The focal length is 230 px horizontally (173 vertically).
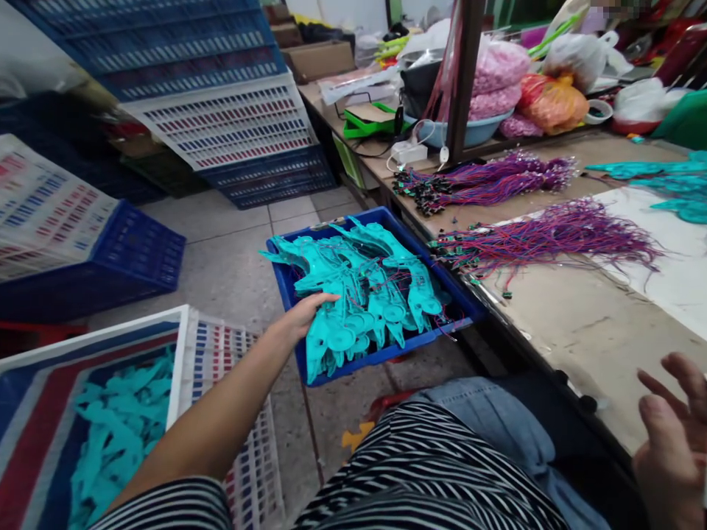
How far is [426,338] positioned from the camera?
399 millimetres

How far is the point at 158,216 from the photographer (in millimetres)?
2114

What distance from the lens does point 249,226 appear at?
1.759 metres

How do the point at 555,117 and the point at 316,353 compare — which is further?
the point at 555,117

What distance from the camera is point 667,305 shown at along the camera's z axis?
276mm

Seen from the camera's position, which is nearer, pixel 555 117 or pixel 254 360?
pixel 254 360

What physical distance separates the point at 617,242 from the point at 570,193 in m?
0.212

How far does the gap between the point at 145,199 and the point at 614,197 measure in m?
2.776

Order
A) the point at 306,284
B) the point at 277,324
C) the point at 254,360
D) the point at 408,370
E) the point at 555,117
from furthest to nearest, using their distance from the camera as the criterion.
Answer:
the point at 408,370
the point at 555,117
the point at 306,284
the point at 277,324
the point at 254,360

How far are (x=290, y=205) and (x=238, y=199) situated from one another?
380 mm

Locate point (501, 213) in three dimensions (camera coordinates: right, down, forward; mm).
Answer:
(321, -148, 460)

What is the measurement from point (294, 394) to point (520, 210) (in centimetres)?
117.1

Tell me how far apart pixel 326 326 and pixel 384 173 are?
558mm

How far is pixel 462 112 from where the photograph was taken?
494 mm

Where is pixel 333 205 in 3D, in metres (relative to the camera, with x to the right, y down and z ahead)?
(-0.127, -0.542, 1.688)

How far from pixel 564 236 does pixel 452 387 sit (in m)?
0.411

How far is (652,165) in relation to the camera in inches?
16.79

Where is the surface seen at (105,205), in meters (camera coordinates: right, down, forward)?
(-1.240, -0.402, 1.444)

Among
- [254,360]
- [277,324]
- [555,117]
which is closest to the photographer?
[254,360]

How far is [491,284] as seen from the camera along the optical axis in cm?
36.2

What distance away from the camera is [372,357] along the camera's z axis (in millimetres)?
412

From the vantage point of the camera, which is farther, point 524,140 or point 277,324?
point 524,140

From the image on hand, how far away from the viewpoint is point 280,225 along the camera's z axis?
1.710 m
